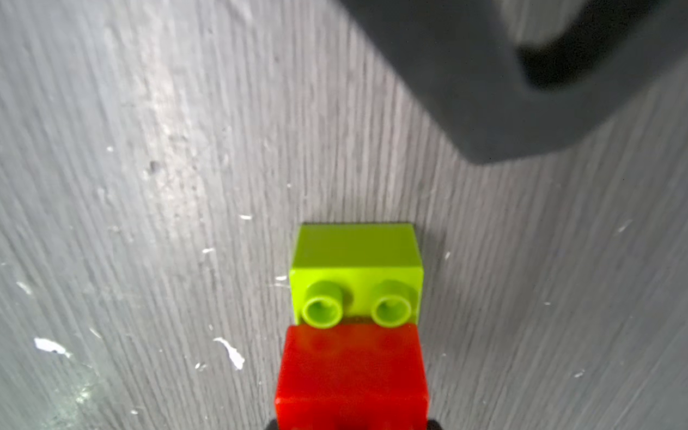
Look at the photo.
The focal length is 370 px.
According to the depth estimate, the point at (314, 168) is four inches from the camera.
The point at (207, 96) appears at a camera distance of three inches.
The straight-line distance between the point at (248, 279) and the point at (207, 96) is two inches.
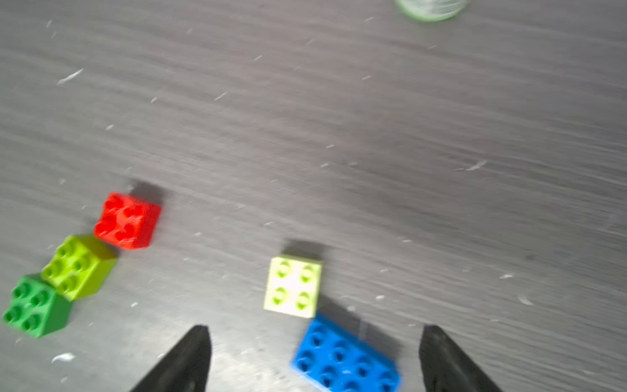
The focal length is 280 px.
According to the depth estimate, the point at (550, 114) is eight inches from the camera.
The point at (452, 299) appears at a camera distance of eight inches.
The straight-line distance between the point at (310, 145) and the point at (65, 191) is eight inches.
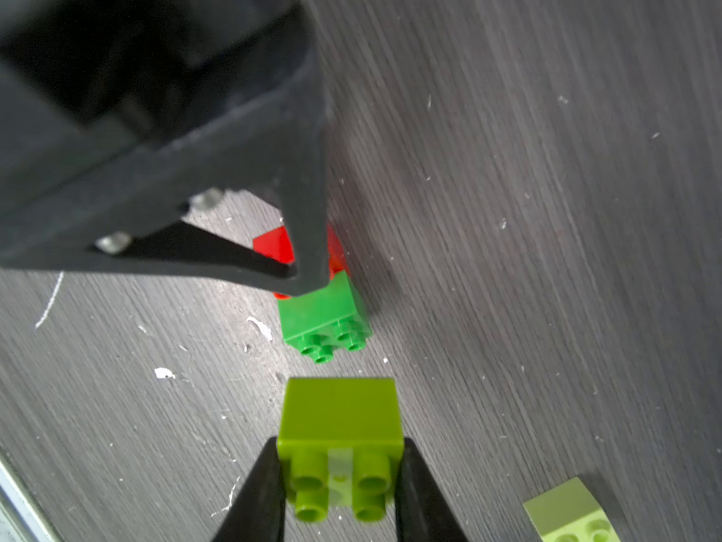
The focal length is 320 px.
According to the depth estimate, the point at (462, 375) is six inches from the camera.
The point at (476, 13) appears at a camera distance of five inches.
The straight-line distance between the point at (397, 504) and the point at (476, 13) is seven inches.
